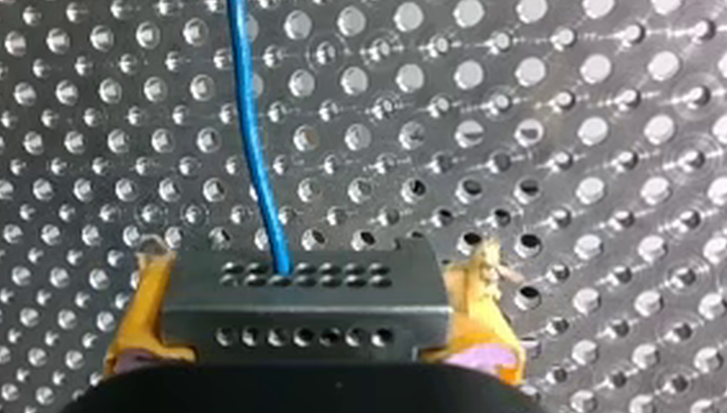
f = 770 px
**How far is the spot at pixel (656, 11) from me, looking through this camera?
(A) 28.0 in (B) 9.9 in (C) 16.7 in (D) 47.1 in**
(B)

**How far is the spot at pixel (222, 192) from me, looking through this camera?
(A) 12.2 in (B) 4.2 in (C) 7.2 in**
(A)

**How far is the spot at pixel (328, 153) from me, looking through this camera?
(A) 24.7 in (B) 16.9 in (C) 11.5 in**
(C)

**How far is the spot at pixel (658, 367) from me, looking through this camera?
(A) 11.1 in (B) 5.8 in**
(A)

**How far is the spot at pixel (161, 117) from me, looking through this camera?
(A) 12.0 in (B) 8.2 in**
(A)

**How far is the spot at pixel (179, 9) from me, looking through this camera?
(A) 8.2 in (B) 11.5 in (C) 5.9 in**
(B)

